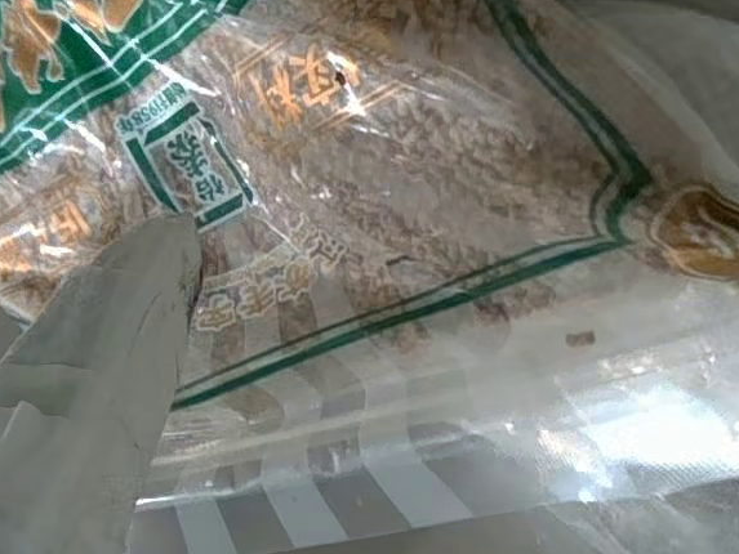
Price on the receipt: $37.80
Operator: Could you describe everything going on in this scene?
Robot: A shiny, see-through plastic package with printed designs and Chinese characters fills most of the view, with something brownish and crumbly-looking inside. A pale gripper finger reaches in from the lower left and overlaps the package. Light glints off the wrinkled plastic, and pale stripes are visible near the bottom.
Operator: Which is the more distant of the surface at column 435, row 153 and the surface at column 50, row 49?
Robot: The surface at column 50, row 49.
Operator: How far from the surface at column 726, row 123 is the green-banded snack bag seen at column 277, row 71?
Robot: ~9.8 centimeters.
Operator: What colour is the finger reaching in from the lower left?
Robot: It is grey.
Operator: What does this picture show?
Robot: It shows a close-up of a clear printed plastic package of brownish food-like contents, with a gripper finger at the left.
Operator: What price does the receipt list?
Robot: $37.80
